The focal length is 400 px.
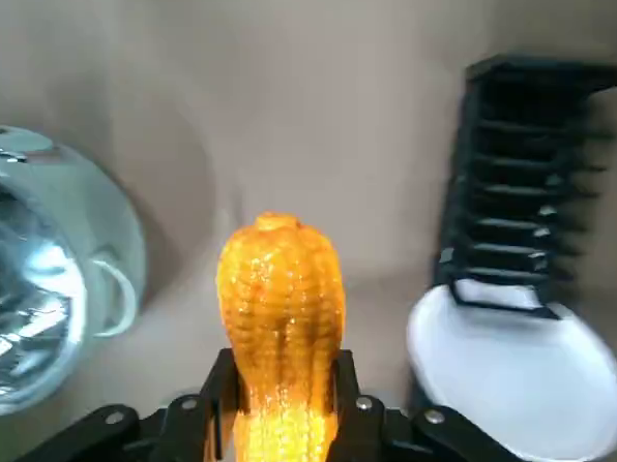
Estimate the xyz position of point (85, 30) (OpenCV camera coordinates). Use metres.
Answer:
(-0.226, -0.203, 0.401)

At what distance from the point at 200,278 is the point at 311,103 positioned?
9.10 inches

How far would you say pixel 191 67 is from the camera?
0.406 metres

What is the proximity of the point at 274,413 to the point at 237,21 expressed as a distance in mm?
381

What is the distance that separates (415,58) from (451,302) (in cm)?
24.6

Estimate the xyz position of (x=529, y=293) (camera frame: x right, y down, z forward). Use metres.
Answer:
(0.225, 0.063, 0.405)

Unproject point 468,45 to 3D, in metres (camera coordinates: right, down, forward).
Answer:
(0.157, -0.183, 0.390)

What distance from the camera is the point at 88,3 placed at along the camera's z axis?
1.295 ft

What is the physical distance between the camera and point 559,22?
0.381 m

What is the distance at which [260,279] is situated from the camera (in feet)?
0.400

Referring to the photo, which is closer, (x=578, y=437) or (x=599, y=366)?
(x=578, y=437)

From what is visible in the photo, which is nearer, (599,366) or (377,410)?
(377,410)

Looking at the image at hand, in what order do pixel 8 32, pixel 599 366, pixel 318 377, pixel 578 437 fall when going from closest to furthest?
pixel 318 377, pixel 578 437, pixel 599 366, pixel 8 32

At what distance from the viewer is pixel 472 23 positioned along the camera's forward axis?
0.384m

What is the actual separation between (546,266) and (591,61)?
0.677 feet

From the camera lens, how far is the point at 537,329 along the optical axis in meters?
0.413

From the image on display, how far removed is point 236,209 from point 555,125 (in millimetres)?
330

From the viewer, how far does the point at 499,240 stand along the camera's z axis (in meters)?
0.396

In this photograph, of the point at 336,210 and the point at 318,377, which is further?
the point at 336,210

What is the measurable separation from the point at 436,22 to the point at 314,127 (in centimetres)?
15.6

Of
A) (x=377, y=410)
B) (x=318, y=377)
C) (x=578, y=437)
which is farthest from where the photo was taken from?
(x=578, y=437)

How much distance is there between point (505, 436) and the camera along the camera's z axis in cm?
32.2

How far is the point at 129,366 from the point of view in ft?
1.623
